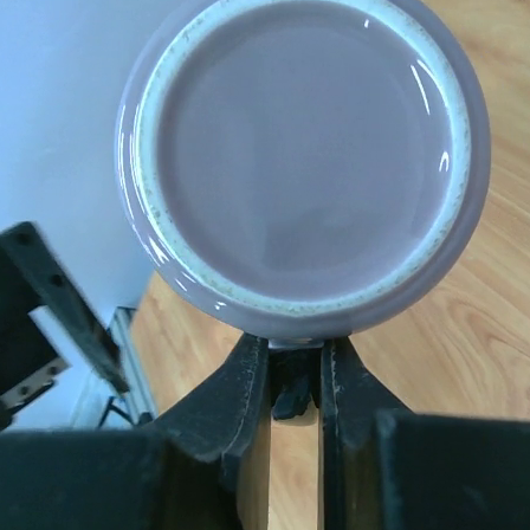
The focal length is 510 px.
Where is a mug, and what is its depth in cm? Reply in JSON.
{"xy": [305, 146], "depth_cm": 11.1}
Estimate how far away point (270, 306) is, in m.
0.110
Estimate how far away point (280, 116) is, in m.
0.110
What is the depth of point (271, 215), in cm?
11.2
